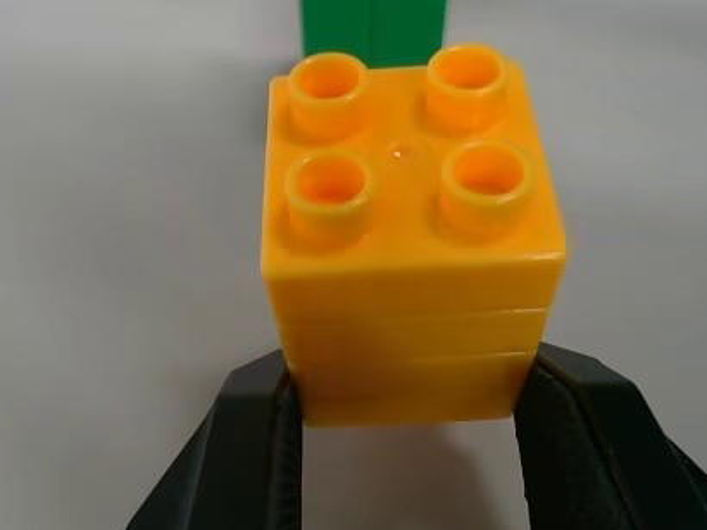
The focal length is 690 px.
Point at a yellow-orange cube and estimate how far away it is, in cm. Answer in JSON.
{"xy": [416, 249], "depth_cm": 7.6}
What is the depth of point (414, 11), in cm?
14.8
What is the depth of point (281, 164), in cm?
8.4
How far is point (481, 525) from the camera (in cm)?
9.8
